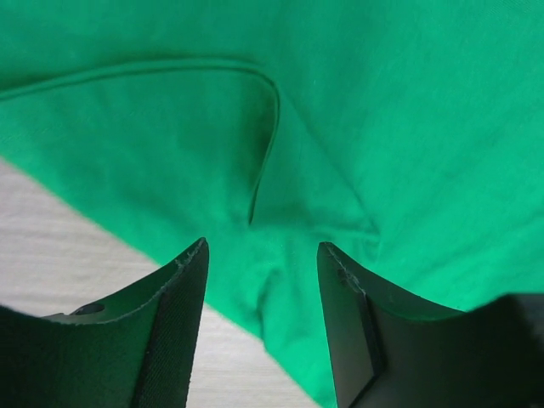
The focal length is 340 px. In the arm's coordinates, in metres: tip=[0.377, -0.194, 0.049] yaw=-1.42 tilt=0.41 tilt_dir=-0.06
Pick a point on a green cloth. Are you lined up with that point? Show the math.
Green cloth: at (269, 129)
Where the gripper would land: (260, 211)
Gap right in the image ≈ 0.005 m
Gap up in the image ≈ 0.044 m
Image right, in the arm's axes = (cos(yaw), sin(yaw)) = (cos(-1.42), sin(-1.42)) = (0.150, -0.989)
Image up, in the arm's axes = (-sin(yaw), cos(yaw)) = (0.989, 0.150)
Move = gap right * image right + gap up * image up = 0.005 * (0.150, -0.989) + 0.044 * (0.989, 0.150) = (0.044, 0.002) m
New position = tip + move = (0.377, -0.194) + (0.044, 0.002) = (0.421, -0.192) m
Distance to move = sqrt(0.044^2 + 0.002^2) = 0.044 m
Lined up (within 0.02 m)? 0.044 >= 0.02, so no
